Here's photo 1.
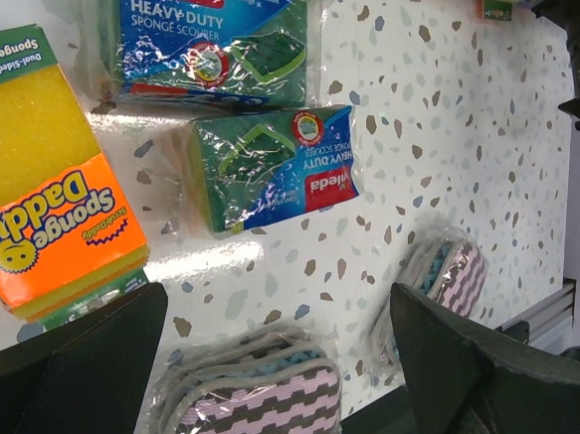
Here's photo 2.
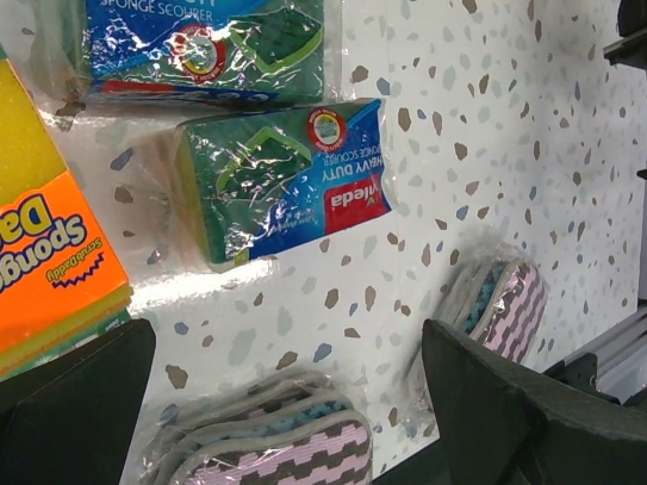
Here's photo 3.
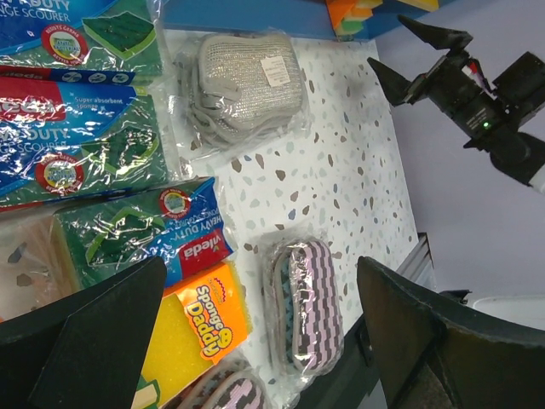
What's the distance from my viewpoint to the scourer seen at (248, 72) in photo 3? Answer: 334 millimetres or so.
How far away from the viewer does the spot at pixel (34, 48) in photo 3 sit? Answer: 192 millimetres from the camera.
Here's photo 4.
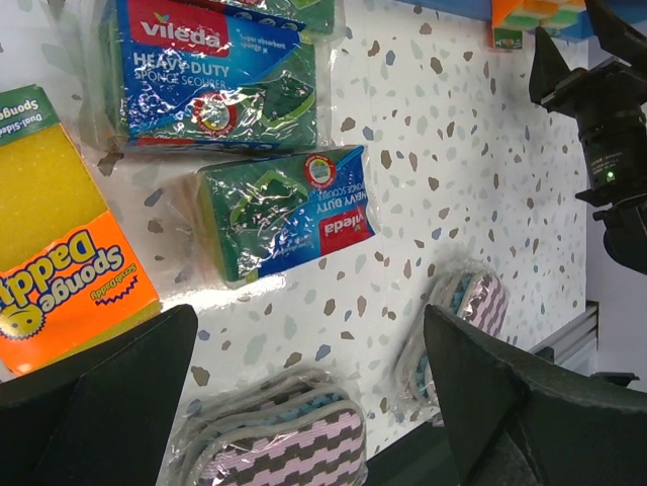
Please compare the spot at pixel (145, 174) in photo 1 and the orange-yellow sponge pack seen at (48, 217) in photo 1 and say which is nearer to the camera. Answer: the orange-yellow sponge pack seen at (48, 217) in photo 1
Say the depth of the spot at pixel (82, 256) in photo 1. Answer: About 191 millimetres from the camera.
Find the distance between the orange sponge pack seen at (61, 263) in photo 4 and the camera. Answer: About 180 millimetres.
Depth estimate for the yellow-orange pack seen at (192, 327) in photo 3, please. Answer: 252 millimetres.
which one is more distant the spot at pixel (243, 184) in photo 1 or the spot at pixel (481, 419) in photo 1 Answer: The spot at pixel (243, 184) in photo 1, by depth.
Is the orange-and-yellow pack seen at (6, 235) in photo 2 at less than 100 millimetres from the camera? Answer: No
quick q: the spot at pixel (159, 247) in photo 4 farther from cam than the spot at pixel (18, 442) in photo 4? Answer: Yes
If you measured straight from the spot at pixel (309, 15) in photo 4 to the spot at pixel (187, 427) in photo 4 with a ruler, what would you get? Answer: It's about 289 millimetres.
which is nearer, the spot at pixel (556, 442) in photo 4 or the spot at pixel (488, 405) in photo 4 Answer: The spot at pixel (556, 442) in photo 4 is nearer.
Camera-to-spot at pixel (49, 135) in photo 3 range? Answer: Looks like 194 millimetres.
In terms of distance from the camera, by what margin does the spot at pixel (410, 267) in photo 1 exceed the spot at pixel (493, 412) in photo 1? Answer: The spot at pixel (410, 267) in photo 1 is farther by 353 millimetres.
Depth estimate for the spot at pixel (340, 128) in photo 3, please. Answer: 568 millimetres.
